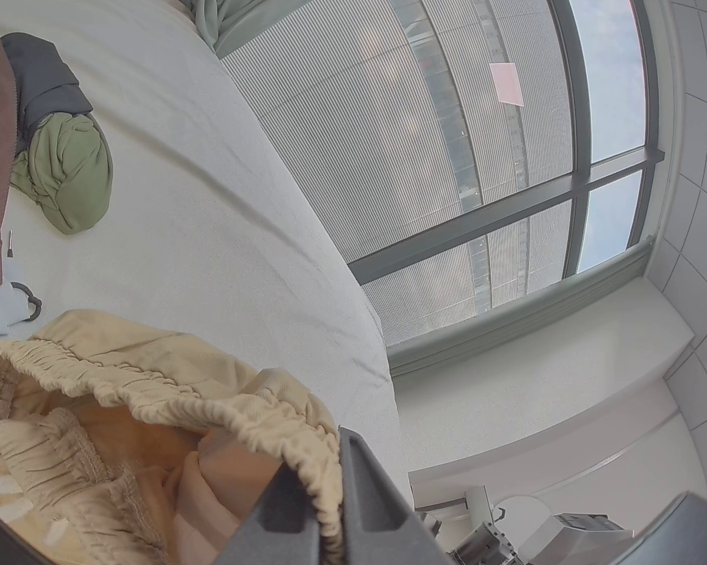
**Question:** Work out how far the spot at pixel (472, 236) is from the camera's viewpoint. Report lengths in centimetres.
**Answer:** 144 centimetres

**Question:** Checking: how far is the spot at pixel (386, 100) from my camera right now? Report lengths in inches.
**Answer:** 41 inches

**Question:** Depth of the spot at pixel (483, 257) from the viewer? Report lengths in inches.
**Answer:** 62 inches

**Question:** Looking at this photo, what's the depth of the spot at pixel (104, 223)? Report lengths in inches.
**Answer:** 8 inches

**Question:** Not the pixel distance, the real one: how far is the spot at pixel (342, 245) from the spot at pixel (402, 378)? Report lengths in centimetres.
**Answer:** 123 centimetres

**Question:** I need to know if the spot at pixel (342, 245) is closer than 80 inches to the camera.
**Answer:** yep

